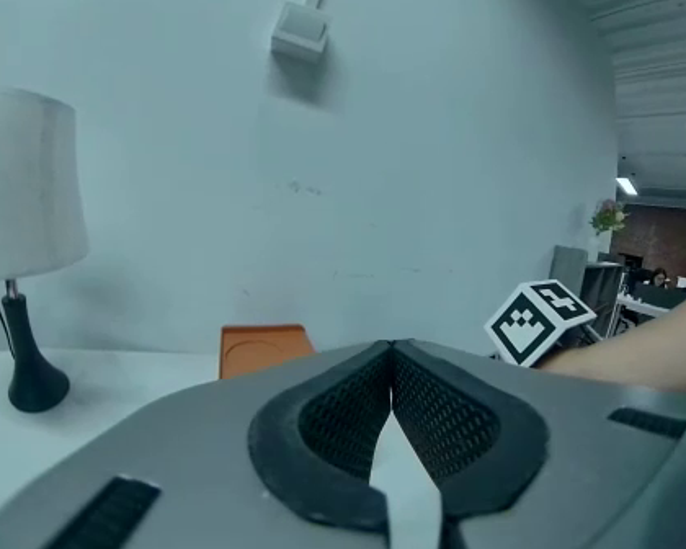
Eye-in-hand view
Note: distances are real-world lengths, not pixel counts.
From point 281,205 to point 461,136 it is 43.4 centimeters.
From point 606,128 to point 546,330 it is 169.5 centimeters.
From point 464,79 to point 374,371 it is 66.1 centimeters.
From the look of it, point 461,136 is 46.9 centimeters from the camera.
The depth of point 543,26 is 43.9 centimeters.
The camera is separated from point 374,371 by 9.8 centimeters.
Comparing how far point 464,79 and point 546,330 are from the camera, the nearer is point 546,330.
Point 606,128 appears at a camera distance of 75.8 centimeters.
